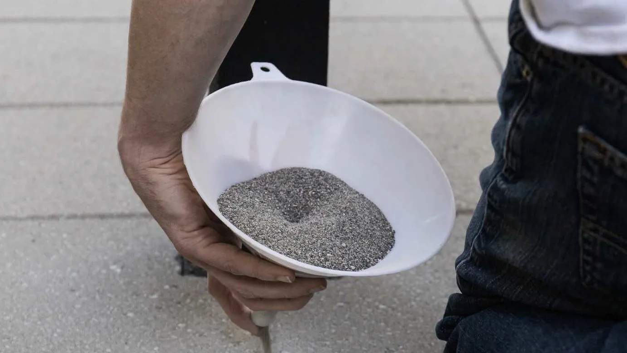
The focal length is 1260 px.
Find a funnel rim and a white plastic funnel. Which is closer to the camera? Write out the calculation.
Funnel rim: at (293, 261), depth ~ 91.4 cm
White plastic funnel: at (326, 146), depth ~ 105.9 cm
Compare the depths: 91.4 < 105.9
Answer: funnel rim
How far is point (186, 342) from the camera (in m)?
1.137
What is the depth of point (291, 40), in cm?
112.3
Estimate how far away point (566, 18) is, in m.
0.819
